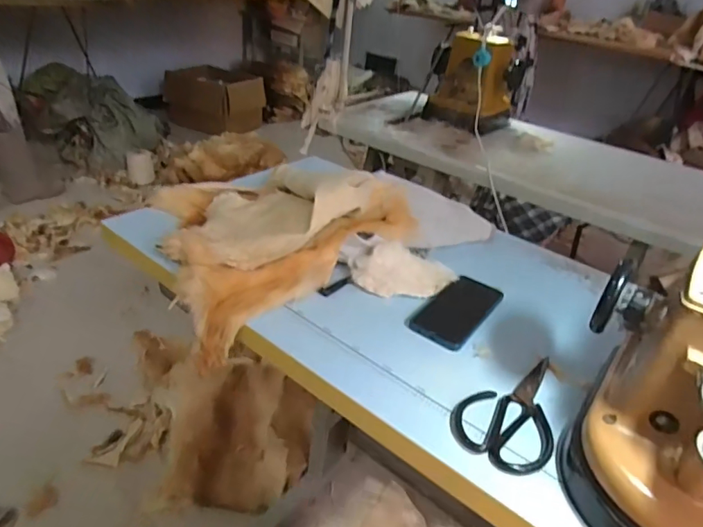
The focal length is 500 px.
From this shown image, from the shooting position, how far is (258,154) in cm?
230.0

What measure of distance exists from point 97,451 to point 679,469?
4.214 ft

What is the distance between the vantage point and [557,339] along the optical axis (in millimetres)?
676

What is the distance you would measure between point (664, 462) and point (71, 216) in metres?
2.225

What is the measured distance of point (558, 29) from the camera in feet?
8.075

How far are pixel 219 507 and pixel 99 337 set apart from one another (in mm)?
855

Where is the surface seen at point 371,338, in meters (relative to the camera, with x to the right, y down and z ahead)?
(0.026, 0.099, 0.656)

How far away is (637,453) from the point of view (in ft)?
1.474

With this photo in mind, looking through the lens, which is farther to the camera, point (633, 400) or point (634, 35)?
point (634, 35)

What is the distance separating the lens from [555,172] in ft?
4.204

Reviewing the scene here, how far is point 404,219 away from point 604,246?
178.6cm

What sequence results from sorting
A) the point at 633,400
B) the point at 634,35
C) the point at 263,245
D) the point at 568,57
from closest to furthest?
the point at 633,400 → the point at 263,245 → the point at 634,35 → the point at 568,57

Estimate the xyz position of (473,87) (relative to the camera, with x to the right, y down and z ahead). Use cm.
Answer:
(33.4, -48.2, 136.3)

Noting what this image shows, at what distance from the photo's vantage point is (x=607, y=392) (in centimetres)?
51.4

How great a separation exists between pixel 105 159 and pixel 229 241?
2.077m

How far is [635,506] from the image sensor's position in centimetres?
43.0

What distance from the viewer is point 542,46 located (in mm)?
2588

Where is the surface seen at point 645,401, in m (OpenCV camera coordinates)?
(0.275, 0.129, 0.465)

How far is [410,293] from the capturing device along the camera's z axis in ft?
2.401

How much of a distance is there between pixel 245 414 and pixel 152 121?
1.957 m

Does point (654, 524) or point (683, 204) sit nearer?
point (654, 524)

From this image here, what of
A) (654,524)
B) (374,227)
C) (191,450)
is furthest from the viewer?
(191,450)

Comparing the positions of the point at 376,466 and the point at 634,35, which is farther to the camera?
the point at 634,35
